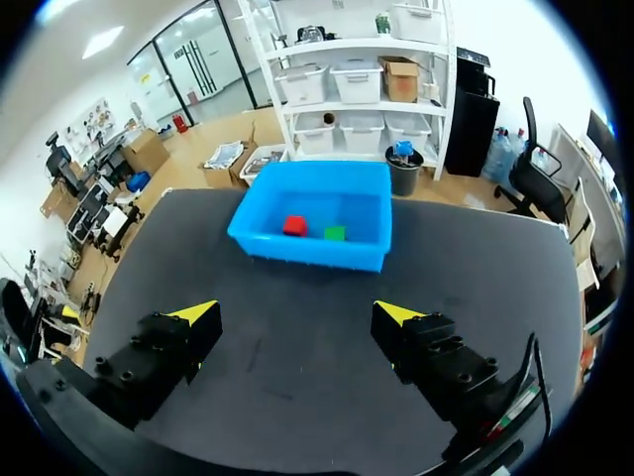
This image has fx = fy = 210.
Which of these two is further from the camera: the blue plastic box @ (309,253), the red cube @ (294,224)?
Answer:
the red cube
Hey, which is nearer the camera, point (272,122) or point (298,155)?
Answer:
point (298,155)
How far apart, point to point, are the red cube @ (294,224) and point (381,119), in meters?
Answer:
1.3 m
